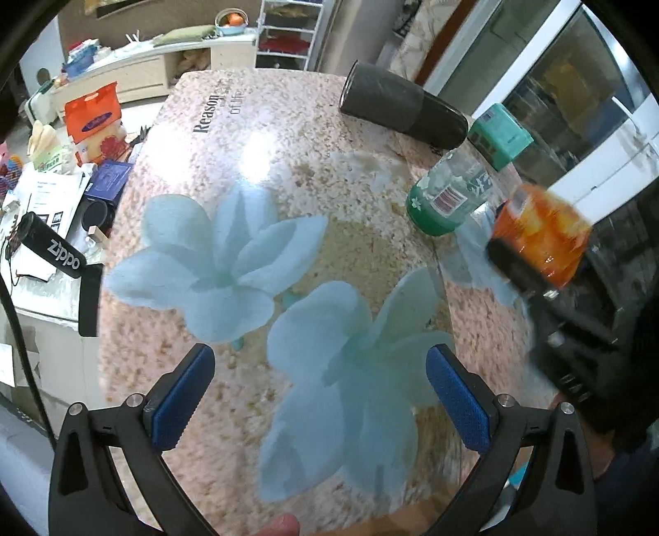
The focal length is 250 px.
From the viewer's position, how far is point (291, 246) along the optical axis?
0.21 m

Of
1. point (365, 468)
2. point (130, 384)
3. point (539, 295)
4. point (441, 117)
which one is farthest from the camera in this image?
point (441, 117)

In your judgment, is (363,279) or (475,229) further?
(475,229)

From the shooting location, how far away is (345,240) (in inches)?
8.99

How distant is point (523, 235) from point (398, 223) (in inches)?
5.94

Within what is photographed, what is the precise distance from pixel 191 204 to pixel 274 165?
9.3cm

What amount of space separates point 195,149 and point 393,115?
0.24 m

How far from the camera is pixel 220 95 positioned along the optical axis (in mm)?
264

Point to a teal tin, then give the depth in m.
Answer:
(501,138), 0.298 m

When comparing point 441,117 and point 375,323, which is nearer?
point 375,323

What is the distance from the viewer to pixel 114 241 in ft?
0.57

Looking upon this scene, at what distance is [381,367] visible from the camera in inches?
7.76

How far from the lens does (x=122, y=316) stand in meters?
0.16

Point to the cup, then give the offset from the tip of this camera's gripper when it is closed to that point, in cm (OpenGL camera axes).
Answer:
[446,196], offset (10.9, 10.4, -6.9)

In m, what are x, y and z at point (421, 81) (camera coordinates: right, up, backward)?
(0.583, 1.165, -1.114)

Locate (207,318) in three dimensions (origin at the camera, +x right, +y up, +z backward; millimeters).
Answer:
(-90, -34, -178)

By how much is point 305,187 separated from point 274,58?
1.61 meters

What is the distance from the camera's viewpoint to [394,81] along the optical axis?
23.6 cm

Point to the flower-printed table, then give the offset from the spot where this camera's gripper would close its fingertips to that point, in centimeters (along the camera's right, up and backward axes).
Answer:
[255,136], offset (-7.7, 19.0, -11.7)

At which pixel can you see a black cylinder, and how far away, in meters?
(404, 109), 0.255 meters

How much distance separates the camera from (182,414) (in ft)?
0.24

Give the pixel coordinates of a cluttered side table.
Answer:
(49, 198)
